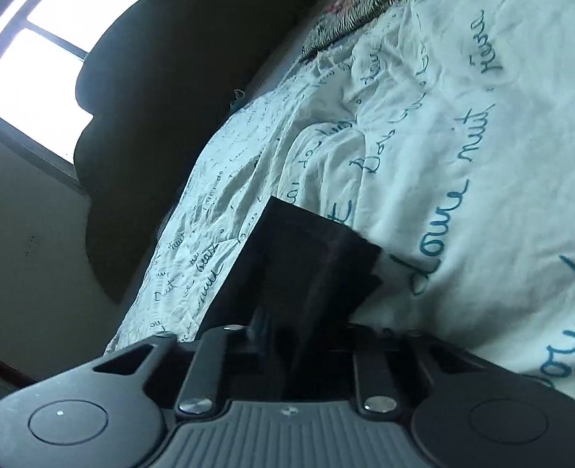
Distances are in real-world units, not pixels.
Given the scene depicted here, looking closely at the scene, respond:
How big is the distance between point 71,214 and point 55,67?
0.781m

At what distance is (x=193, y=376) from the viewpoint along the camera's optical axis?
0.067 meters

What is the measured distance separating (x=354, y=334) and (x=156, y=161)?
1.430m

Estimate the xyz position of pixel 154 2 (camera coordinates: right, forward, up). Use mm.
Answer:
(-641, 1120, 1131)

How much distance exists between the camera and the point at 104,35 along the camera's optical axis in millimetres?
1079

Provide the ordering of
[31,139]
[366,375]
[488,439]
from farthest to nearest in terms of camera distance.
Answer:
1. [31,139]
2. [366,375]
3. [488,439]

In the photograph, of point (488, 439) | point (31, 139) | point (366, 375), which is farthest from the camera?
point (31, 139)

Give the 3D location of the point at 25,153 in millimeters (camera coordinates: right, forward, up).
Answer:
(-1278, 1105, 405)

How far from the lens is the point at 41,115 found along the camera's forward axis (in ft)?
3.691

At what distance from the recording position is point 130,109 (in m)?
1.225

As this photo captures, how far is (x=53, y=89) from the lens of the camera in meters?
1.123

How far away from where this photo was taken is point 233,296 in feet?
0.503

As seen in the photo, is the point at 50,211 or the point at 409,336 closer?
the point at 409,336

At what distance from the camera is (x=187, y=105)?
1.320 metres

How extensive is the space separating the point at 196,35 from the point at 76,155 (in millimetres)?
795

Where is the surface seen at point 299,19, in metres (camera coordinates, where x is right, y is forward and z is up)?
(0.066, 1.409, 1.155)

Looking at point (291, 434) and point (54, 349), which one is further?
point (54, 349)

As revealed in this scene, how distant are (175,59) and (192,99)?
22.0cm

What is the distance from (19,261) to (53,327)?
38.4 cm

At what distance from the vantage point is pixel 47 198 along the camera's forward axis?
3.880 ft

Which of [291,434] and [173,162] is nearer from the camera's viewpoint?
[291,434]

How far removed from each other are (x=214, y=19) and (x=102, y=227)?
113.4 centimetres

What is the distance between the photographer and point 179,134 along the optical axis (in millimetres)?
1340
